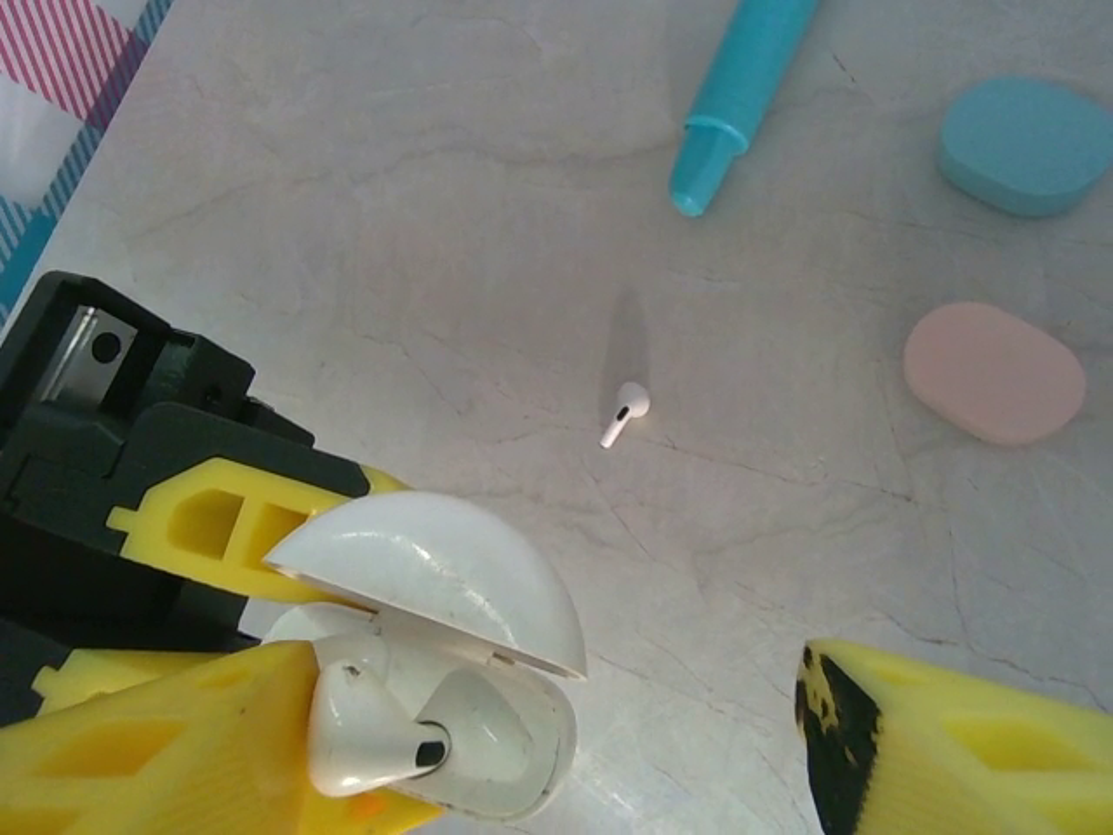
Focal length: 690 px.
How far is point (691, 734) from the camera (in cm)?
28.3
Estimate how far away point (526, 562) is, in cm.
9.0
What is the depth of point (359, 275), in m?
0.404
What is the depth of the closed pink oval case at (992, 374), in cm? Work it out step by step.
Actual size ~ 4.3 cm
Opposite edges: (963, 428), (1023, 320)
Size in pixels = sqrt((1023 - 963)**2 + (428 - 320)**2) = 124 px
Depth = focal length * actual size / size in pixels = 690 * 4.3 / 124 = 23.9 cm
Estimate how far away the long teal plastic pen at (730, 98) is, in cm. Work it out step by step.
Actual size ~ 3.1 cm
Opposite edges: (701, 84), (764, 114)
Size in pixels = sqrt((764 - 701)**2 + (114 - 84)**2) = 70 px
Depth = focal length * actual size / size in pixels = 690 * 3.1 / 70 = 30.6 cm
